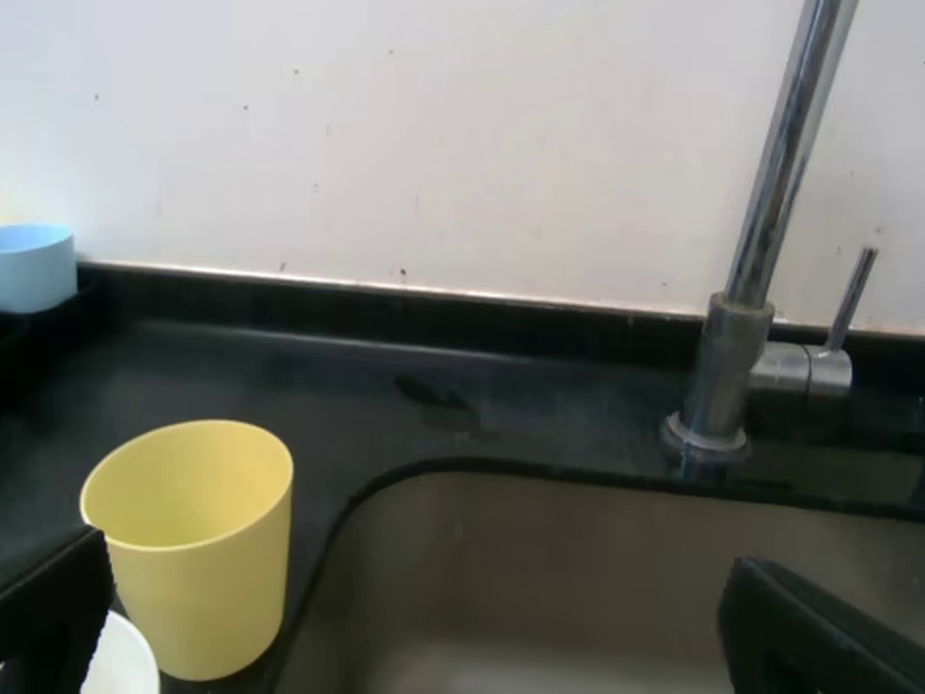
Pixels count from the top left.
[request] How far across, left or right, is the yellow cup seen at x=184, y=498 from the jaws? Answer in a sentence.
[reply] The left/right displacement of the yellow cup seen at x=184, y=498 relative to the tool tip is 4.0 inches to the left.
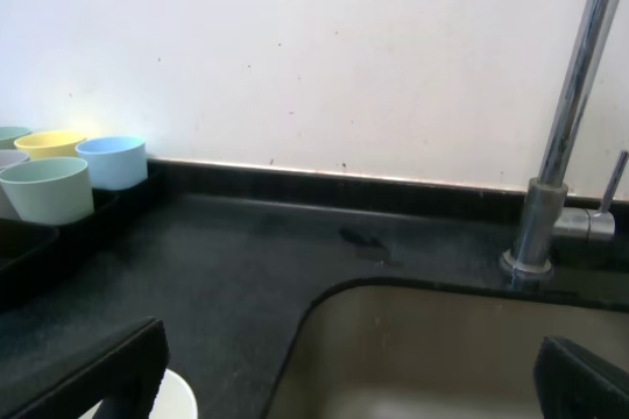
[request] How far across, left or right, is the faucet from the jaws? Answer in a sentence.
[reply] The left/right displacement of the faucet relative to the tool tip is 7.6 inches to the right.
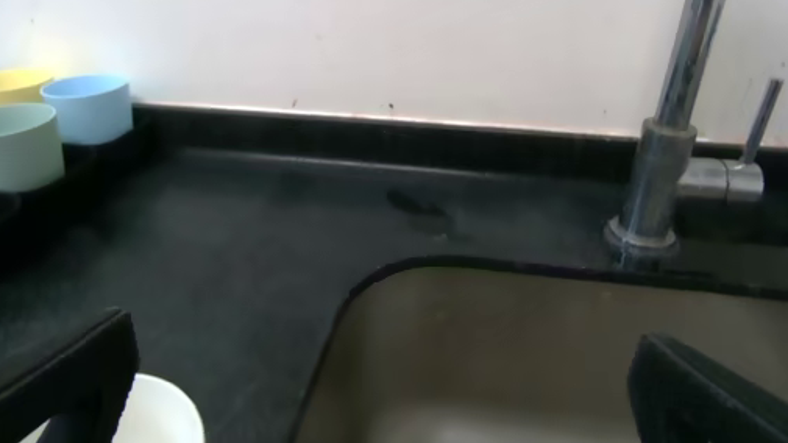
[request] How far across, left or right, is the green cup seen at x=5, y=142 from the jaws? Answer in a sentence.
[reply] The left/right displacement of the green cup seen at x=5, y=142 relative to the tool tip is 11.5 inches to the left.
